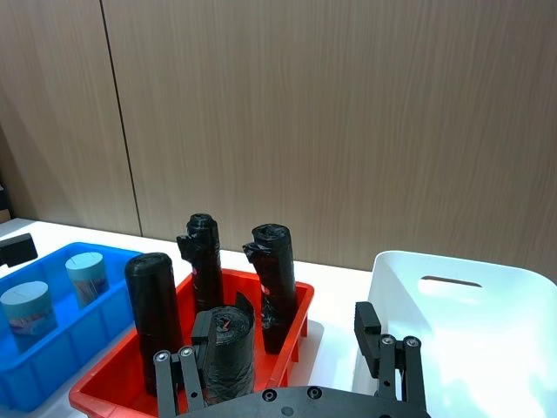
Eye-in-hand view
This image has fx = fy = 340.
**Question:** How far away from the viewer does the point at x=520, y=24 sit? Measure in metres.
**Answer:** 0.438 m

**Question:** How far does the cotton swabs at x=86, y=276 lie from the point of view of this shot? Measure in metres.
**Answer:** 0.484 m

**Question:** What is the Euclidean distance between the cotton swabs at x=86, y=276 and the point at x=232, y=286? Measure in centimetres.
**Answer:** 20.8 cm

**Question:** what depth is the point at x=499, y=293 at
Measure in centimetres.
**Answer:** 41.7 cm

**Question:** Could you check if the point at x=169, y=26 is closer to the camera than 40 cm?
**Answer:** no

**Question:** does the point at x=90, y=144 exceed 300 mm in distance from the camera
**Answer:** yes

